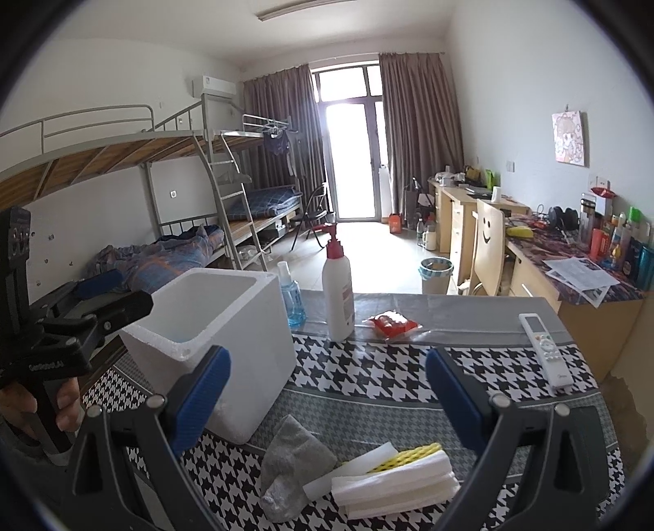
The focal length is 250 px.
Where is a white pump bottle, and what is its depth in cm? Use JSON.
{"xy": [337, 286], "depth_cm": 38.4}
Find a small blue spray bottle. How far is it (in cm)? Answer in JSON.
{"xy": [291, 298], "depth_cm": 46.2}
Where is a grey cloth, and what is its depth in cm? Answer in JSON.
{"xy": [290, 462], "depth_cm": 22.0}
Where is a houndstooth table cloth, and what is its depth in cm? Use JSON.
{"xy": [368, 368], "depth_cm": 36.3}
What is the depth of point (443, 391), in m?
0.087
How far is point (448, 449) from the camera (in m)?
0.218
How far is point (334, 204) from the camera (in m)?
3.941
